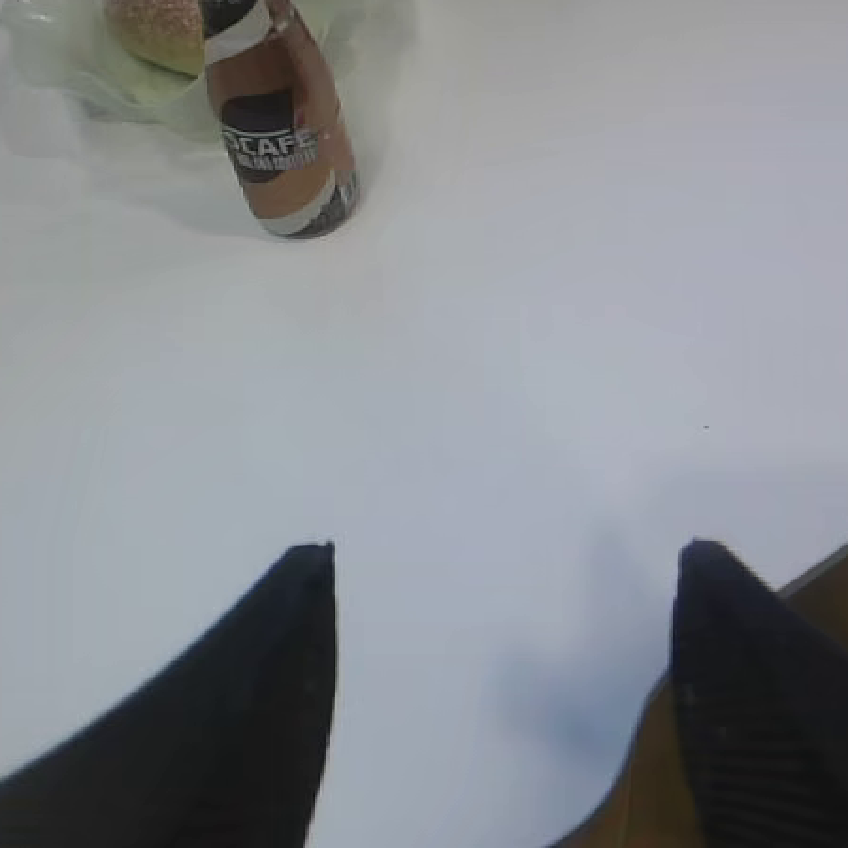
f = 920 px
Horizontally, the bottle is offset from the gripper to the left.
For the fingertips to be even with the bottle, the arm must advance 31.7 centimetres.
